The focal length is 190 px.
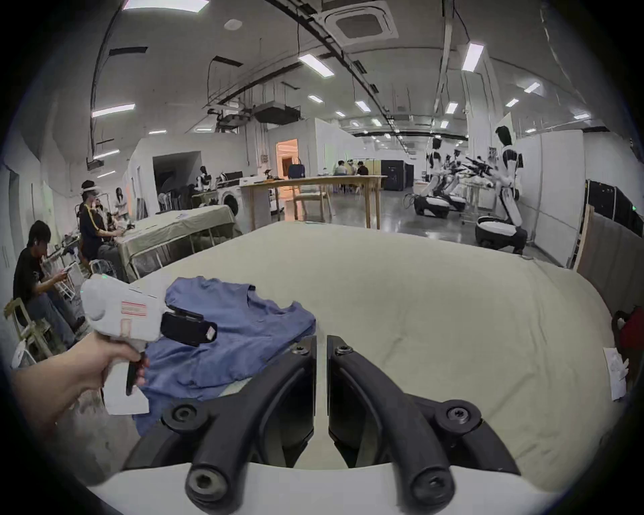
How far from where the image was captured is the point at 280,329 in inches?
14.20

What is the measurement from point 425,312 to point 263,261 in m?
0.582

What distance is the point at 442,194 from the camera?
12.088 feet

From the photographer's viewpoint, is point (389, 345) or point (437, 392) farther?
point (389, 345)

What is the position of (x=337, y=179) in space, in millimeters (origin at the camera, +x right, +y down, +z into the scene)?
(148, -751, 1722)

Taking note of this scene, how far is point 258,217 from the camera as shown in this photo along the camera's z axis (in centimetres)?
265.2

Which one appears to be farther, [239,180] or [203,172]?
[203,172]

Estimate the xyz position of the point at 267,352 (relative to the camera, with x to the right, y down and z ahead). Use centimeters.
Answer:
(-9.6, 16.8, 30.2)

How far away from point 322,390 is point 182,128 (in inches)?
314.96

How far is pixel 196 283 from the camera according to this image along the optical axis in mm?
536

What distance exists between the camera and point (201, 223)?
1559 mm

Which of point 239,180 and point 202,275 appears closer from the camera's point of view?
point 202,275

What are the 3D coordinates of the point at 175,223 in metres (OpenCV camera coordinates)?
(-1.269, -0.296, 1.321)

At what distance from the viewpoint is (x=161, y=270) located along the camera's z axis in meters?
0.683

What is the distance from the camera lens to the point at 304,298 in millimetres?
482

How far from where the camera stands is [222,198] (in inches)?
100.64

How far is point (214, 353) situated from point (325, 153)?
25.452ft

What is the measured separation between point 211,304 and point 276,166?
8065 millimetres

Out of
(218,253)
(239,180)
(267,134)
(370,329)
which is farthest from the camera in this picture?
(267,134)

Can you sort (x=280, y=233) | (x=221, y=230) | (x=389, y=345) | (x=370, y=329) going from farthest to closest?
(x=221, y=230) > (x=280, y=233) > (x=370, y=329) > (x=389, y=345)

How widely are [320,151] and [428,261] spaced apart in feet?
23.399

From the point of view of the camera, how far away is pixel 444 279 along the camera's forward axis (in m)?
0.511

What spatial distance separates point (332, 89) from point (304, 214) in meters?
6.217
